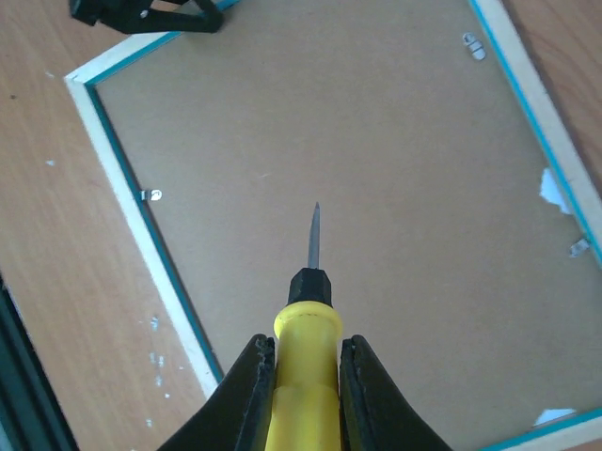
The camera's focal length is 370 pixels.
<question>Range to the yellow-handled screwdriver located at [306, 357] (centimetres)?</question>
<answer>The yellow-handled screwdriver located at [306, 357] sits 8.3 centimetres from the camera.</answer>
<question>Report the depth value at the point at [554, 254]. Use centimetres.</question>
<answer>The range from the camera to the point at [554, 254] is 27.9 centimetres.</answer>
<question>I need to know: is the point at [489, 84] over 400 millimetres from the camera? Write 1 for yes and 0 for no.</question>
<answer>0</answer>
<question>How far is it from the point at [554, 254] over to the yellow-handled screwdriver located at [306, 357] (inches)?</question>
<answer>Straight-line distance, the point at [554, 254] to the yellow-handled screwdriver located at [306, 357]: 10.8 inches.</answer>
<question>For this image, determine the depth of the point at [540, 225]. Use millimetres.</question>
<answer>The camera sees the point at [540, 225] at a depth of 278 millimetres.</answer>
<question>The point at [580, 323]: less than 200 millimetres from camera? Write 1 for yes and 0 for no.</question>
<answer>0</answer>
